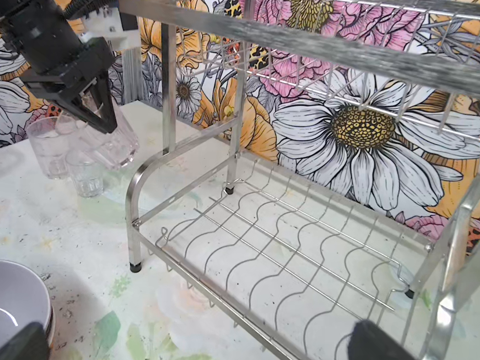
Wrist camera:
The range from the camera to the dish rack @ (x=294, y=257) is 0.471 metres.
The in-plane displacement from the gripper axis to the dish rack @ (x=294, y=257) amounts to 0.150 metres right and 0.246 metres down.
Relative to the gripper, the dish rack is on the right.
